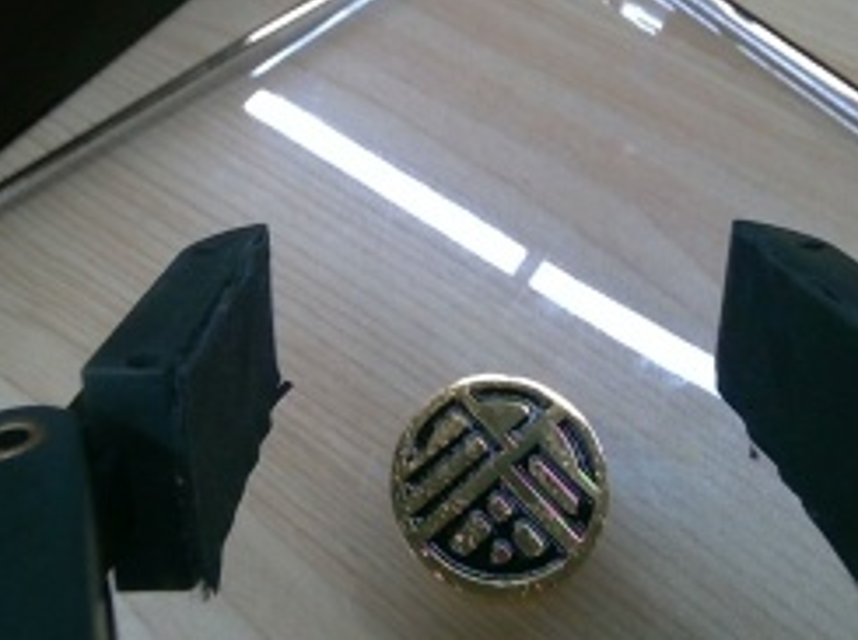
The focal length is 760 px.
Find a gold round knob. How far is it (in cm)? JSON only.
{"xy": [499, 459], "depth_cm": 11.9}
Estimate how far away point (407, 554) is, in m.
0.136
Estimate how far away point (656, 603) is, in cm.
13.0
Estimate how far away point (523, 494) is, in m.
0.116
